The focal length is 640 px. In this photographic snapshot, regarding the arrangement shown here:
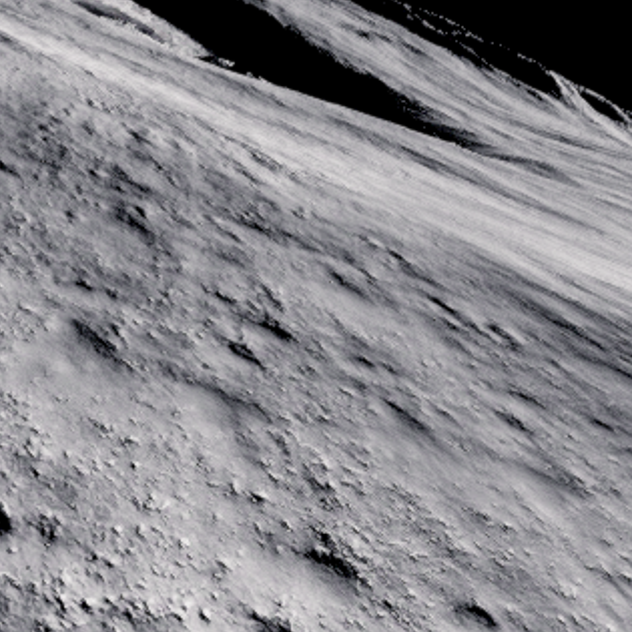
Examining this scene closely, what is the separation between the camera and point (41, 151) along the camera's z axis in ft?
39.1

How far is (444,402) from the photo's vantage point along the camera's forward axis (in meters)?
9.37

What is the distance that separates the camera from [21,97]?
14.6 metres

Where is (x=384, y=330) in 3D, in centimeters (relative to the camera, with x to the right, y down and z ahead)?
(107, 19, 1083)

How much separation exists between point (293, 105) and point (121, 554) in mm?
55018

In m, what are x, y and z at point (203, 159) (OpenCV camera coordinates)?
(-2.95, -4.09, 16.16)

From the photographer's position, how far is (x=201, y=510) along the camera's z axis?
561 centimetres

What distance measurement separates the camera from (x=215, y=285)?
9784 mm

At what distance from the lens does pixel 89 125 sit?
584 inches

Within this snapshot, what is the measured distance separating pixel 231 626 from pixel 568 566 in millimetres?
3995

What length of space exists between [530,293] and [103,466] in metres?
12.9

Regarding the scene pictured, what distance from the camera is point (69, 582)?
445 centimetres

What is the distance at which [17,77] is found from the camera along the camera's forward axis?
1632 cm

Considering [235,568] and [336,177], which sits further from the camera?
[336,177]

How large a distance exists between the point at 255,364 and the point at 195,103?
26948mm

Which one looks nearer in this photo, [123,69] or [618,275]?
[618,275]

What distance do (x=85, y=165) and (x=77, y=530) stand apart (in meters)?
9.12

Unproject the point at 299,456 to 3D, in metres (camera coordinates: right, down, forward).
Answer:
(-0.20, 1.45, 6.90)

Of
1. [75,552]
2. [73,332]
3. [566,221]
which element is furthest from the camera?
[566,221]

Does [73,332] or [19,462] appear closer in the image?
[19,462]

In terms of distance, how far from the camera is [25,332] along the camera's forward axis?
22.3ft

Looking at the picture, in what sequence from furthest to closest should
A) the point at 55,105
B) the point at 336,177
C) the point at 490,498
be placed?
the point at 336,177 > the point at 55,105 > the point at 490,498

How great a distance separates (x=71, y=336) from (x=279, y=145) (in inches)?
793
